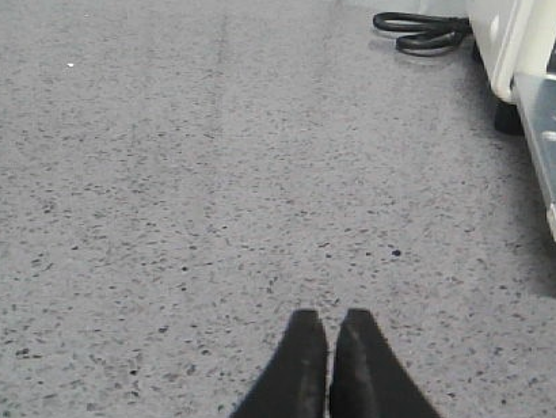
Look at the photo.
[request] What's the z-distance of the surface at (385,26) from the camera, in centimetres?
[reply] Approximately 54 centimetres
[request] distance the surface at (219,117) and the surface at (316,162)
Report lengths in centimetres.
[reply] Approximately 7 centimetres
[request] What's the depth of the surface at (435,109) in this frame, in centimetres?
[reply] Approximately 42 centimetres
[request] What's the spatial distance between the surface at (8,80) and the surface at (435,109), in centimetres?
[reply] Approximately 25 centimetres
